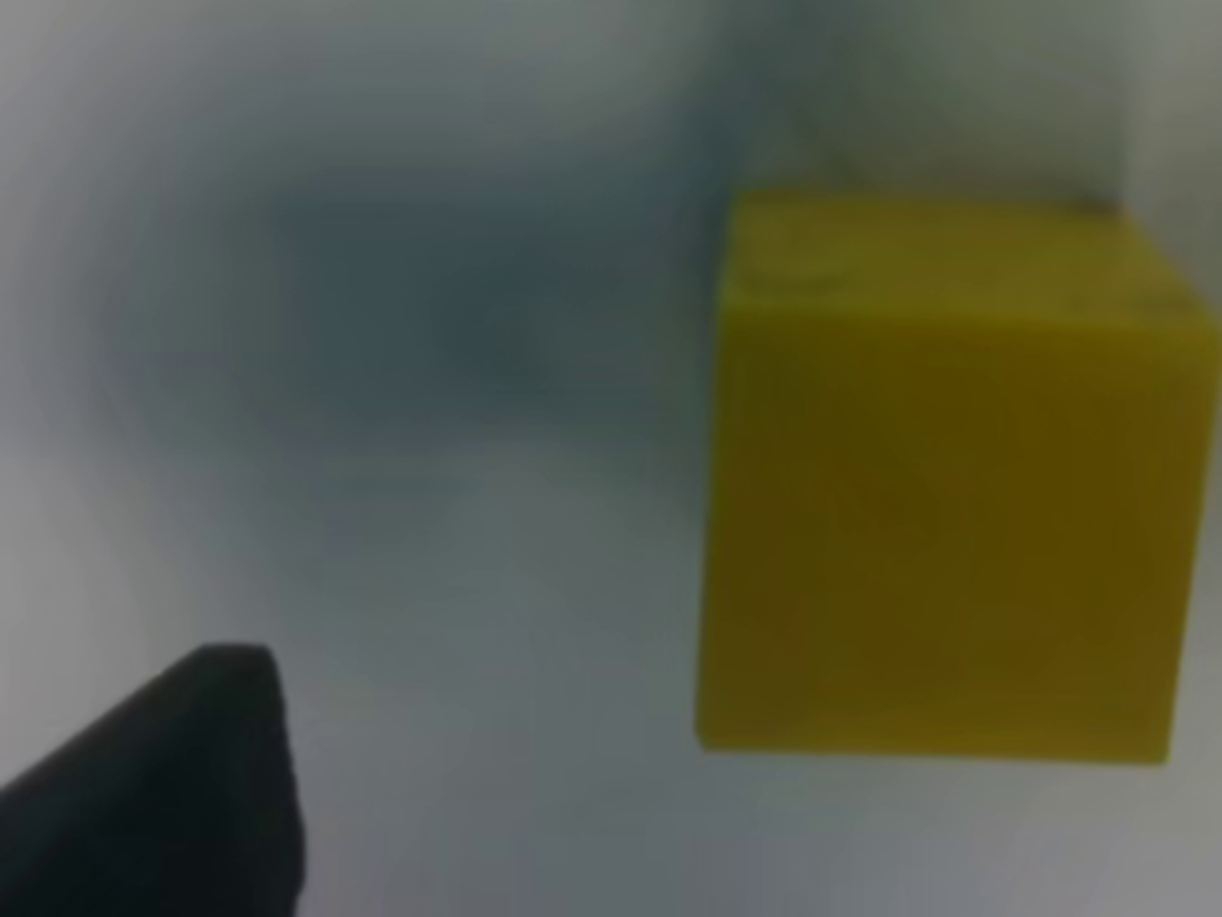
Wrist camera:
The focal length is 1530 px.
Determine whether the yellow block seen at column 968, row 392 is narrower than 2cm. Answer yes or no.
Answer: No.
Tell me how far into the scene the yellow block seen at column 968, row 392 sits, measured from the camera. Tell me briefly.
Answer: The yellow block seen at column 968, row 392 is at a depth of 11.9cm.
